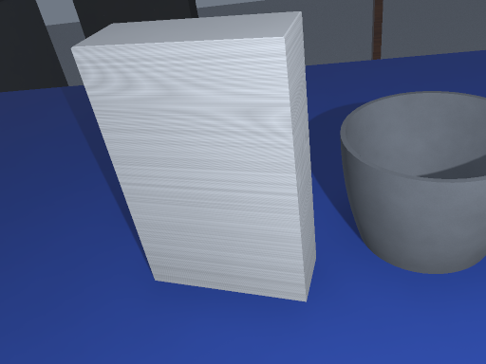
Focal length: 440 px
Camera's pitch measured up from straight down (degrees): 56°
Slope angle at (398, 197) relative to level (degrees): 86°
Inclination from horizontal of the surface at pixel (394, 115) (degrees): 87°
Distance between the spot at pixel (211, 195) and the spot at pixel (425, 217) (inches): 5.9 inches
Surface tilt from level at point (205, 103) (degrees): 90°
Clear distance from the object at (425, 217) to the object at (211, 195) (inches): 1.2 inches
